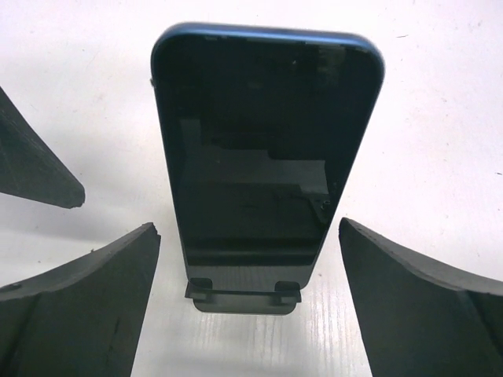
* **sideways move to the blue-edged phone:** right: 6 millimeters
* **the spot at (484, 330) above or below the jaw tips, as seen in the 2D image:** below
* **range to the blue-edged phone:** 115 millimeters
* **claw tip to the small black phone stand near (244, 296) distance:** 64 millimeters
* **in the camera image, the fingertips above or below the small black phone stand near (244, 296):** above
